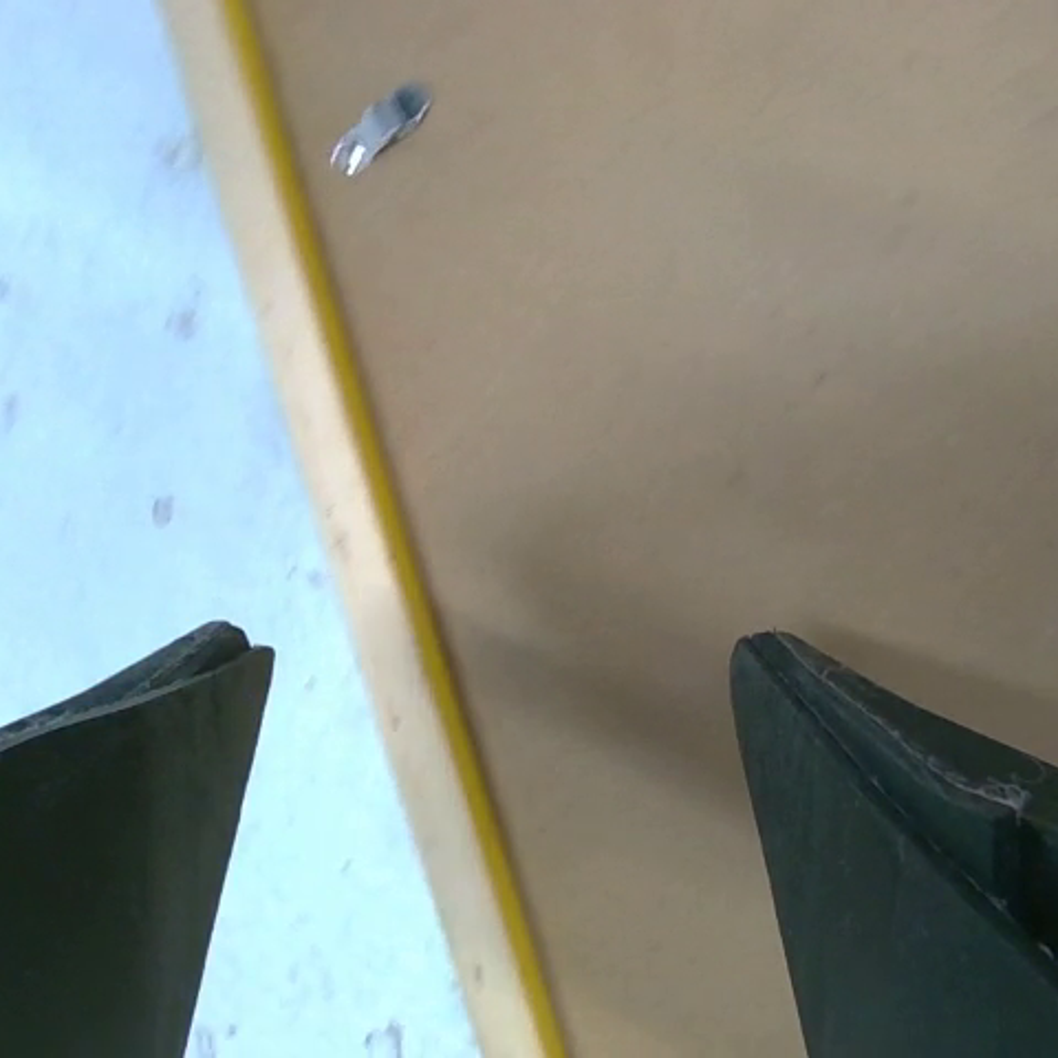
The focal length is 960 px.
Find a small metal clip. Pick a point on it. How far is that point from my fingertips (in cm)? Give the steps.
Where the fingertips would meet: at (493, 645), depth ≈ 14.9 cm
Small metal clip: at (393, 115), depth ≈ 18.9 cm
Ahead = object depth − fingertip depth = 18.9 − 14.9 = 4.0 cm
Right of the fingertips ≈ -2.1 cm
Down from the fingertips ≈ -10.0 cm
Straight-line distance = √(ahead² + right² + down²) = √(4.0² + (-2.1)² + (-10.0)²) = 11.0 cm
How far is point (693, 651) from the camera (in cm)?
17.8
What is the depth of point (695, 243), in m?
0.169
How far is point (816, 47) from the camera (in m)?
0.156
